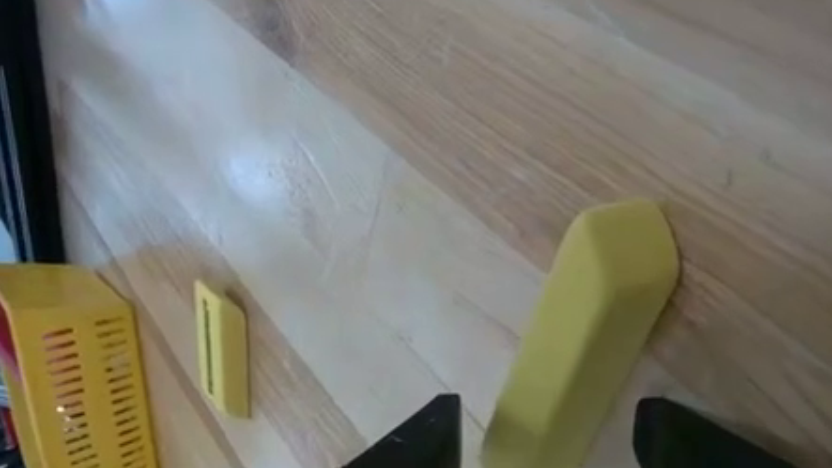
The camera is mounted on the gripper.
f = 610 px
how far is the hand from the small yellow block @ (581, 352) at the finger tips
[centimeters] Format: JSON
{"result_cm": 1.5}

